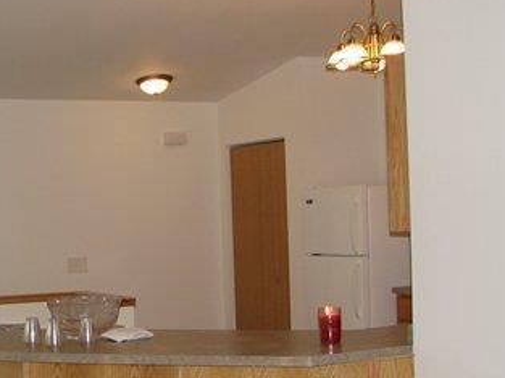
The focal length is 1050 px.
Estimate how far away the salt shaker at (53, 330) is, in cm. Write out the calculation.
Edge pixels: (53, 316), (53, 349)
Real size ≈ 13.5 cm
Size in the image = 349 - 316 = 33 px
Distance from the camera = focal length · real size / size in the image = 1050 · 13.5 / 33 = 429.5 cm
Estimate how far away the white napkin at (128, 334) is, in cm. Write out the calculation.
Edge pixels: (102, 336), (152, 332)
Real size ≈ 20.8 cm
Size in the image = √((152 - 102)² + (336 - 332)²) = 50 px
Distance from the camera = focal length · real size / size in the image = 1050 · 20.8 / 50 = 436.8 cm
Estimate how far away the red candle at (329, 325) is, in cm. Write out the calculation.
Edge pixels: (328, 304), (331, 347)
Real size ≈ 16.2 cm
Size in the image = √((331 - 328)² + (347 - 304)²) = 43 px
Distance from the camera = focal length · real size / size in the image = 1050 · 16.2 / 43 = 395.6 cm
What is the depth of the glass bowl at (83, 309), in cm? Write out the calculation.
Edge pixels: (48, 310), (121, 306)
Real size ≈ 31.9 cm
Size in the image = √((121 - 48)² + (310 - 306)²) = 73 px
Distance from the camera = focal length · real size / size in the image = 1050 · 31.9 / 73 = 458.8 cm
